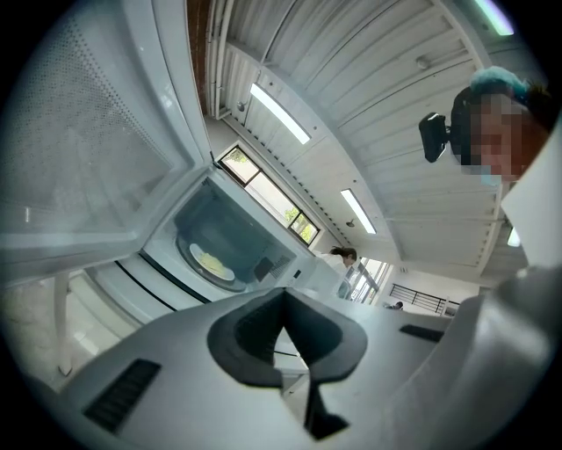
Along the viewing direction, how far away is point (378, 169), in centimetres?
162.2 cm.
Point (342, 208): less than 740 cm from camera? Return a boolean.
True
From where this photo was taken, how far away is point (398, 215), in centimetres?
196.5 cm.
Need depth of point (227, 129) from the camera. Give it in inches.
103.6 in.
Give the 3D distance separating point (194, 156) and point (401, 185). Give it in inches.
93.3 in.
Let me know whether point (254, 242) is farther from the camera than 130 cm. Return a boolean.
False
